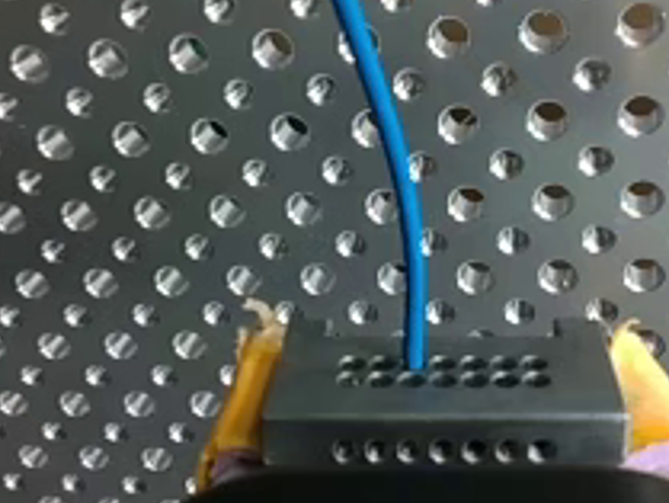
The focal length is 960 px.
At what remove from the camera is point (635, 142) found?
206mm

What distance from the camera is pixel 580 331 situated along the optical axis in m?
0.117

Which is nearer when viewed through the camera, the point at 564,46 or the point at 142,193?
the point at 564,46

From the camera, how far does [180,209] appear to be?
0.804 ft

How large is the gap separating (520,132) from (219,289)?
9.1 cm

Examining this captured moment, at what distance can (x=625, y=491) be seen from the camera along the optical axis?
0.082m

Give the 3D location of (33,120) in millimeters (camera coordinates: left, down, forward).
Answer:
(73, -32, 242)

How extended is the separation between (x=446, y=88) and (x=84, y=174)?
3.74 inches

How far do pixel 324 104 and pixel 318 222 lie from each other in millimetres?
31

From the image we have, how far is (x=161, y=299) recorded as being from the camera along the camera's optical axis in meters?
0.261

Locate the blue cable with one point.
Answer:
(388,113)

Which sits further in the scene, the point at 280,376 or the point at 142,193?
the point at 142,193

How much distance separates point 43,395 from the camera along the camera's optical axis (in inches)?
11.37

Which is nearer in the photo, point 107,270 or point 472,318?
point 472,318

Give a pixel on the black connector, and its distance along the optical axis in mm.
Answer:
[443,392], 108 mm

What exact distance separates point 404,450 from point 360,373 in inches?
0.44

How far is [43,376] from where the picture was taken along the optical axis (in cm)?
28.5

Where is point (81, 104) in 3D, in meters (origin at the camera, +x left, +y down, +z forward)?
(0.061, -0.036, 0.239)

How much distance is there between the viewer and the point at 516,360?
0.112 m
